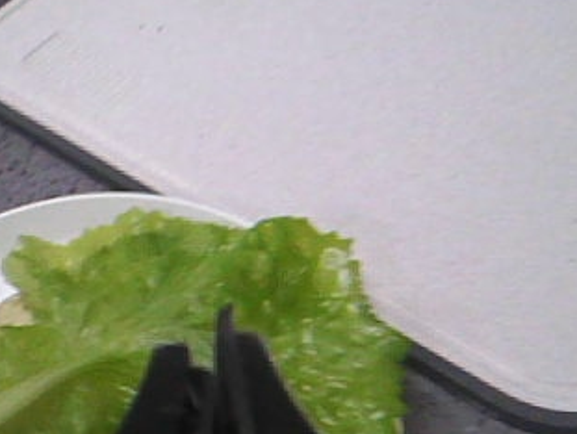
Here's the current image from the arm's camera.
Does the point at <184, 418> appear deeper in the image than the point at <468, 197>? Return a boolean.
false
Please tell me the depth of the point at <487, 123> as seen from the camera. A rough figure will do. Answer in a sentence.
It's 38 cm away.
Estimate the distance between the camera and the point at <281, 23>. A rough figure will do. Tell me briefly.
Somewhere near 41 cm.
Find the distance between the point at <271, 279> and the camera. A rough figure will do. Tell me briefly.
Approximately 29 cm.
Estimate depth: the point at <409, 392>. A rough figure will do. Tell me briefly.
Approximately 31 cm.
